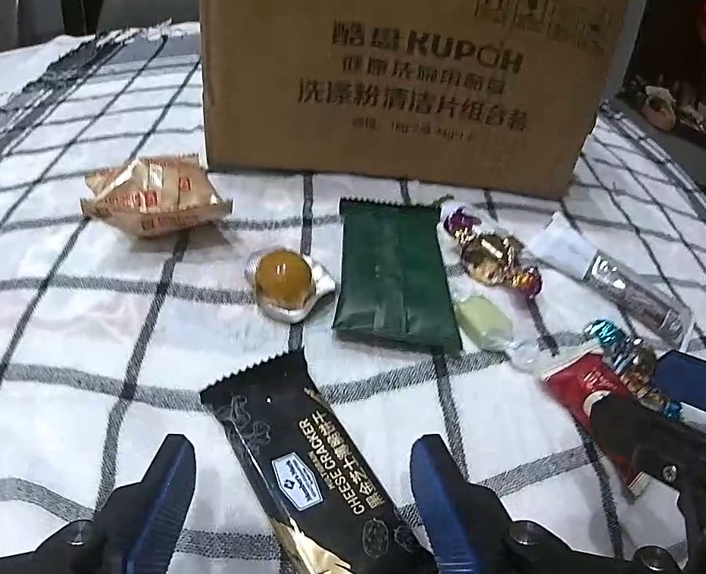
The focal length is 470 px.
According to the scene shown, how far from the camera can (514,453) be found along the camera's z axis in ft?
0.516

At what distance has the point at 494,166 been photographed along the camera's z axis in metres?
0.276

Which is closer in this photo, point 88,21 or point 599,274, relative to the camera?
point 599,274

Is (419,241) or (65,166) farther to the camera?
(65,166)

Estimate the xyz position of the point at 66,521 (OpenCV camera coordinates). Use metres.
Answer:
(-0.090, 0.074, 0.113)

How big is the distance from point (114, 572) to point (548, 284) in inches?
8.99

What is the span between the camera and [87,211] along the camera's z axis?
183 millimetres

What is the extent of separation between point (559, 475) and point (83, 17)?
1.782 meters

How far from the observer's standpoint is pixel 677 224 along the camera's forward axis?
1.048 feet

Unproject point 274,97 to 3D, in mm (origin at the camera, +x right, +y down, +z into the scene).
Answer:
(-40, -103, 236)

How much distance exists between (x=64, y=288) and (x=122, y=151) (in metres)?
0.137

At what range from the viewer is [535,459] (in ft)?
0.512

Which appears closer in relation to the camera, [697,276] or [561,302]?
[561,302]

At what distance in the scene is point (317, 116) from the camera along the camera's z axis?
247 mm

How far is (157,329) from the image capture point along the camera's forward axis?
17.6 centimetres

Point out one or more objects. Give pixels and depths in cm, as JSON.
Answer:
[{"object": "tan wrapped cake", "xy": [151, 196], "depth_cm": 19.4}, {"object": "cardboard box", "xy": [407, 91], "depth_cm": 23.9}, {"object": "black cheese-cracker packet", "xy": [315, 476], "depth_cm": 13.3}, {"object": "dark green packet", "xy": [395, 276], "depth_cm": 20.4}, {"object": "orange jelly cup", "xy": [282, 279], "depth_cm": 19.0}]

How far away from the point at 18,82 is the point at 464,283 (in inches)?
21.39

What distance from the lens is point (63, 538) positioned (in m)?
0.064
